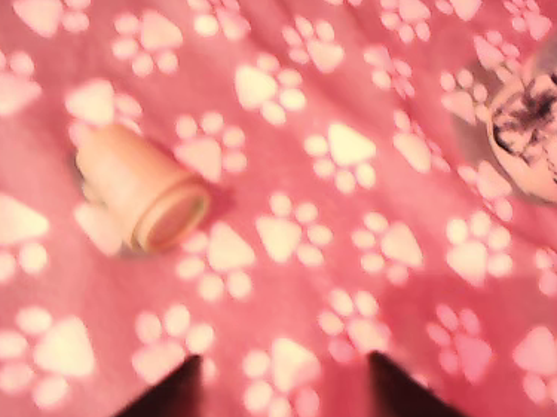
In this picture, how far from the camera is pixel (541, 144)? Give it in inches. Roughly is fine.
Around 12 in.
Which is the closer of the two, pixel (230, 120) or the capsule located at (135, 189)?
The capsule located at (135, 189) is closer to the camera.
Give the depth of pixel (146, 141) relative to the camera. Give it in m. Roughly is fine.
It's roughly 0.25 m from the lens.
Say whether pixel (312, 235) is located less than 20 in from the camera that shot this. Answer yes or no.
yes
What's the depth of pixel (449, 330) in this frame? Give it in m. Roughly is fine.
0.28 m.
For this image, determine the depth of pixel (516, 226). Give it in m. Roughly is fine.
That's 0.32 m.
